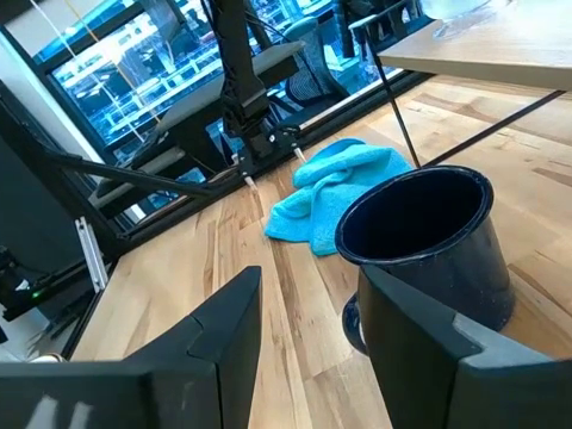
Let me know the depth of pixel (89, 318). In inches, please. 23.8in.
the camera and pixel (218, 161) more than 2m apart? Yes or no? No.
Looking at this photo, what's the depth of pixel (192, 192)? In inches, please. 30.6in.
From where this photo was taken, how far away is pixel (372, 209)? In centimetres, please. 29.6cm.
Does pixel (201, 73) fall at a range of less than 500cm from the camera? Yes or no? Yes.
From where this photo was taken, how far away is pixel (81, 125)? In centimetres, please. 351.5cm.
